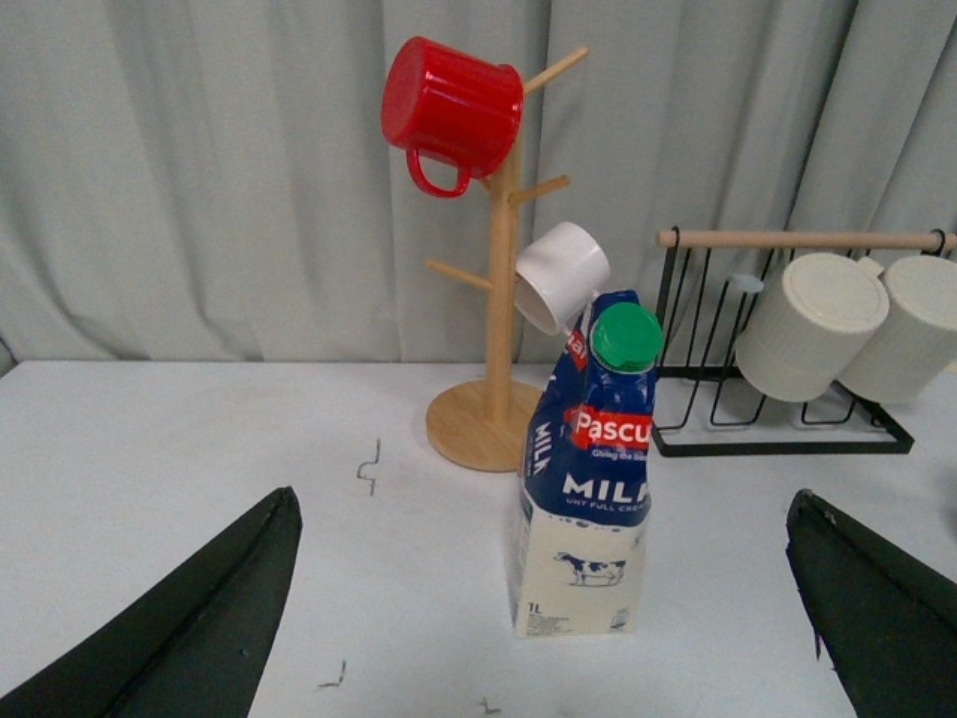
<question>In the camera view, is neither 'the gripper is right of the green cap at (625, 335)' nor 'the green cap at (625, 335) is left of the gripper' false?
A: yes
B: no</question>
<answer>B</answer>
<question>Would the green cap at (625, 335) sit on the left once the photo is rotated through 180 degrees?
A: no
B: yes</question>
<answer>B</answer>
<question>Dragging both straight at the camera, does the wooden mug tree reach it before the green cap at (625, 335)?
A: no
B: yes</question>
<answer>A</answer>
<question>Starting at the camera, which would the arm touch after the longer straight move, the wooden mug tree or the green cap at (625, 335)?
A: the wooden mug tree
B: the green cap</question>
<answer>A</answer>
